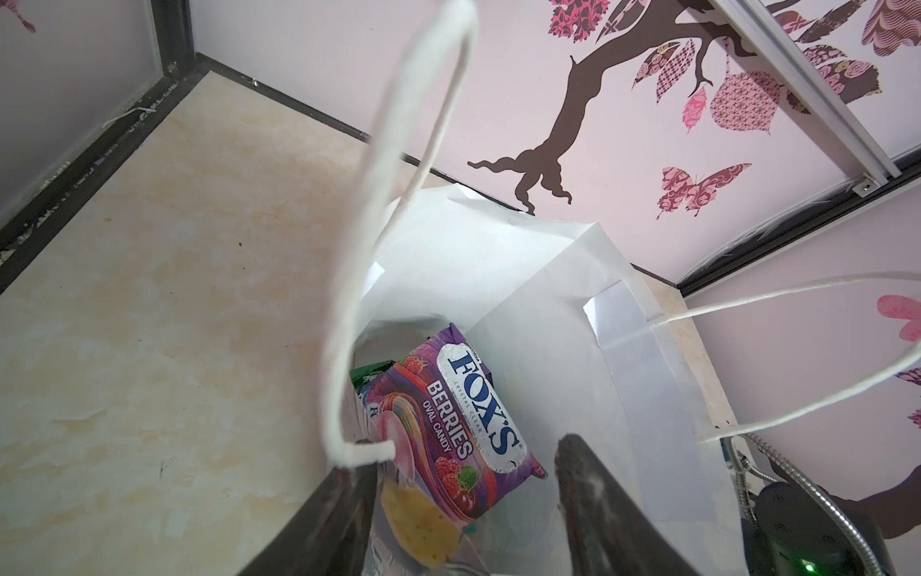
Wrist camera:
Looking down the gripper's axis, the fingertips are behind the purple sweet packet at (433, 406) by 10.7 centimeters.
The sideways correction needed to align the end effector with the purple sweet packet at (433, 406) is 2.1 centimeters to the left.
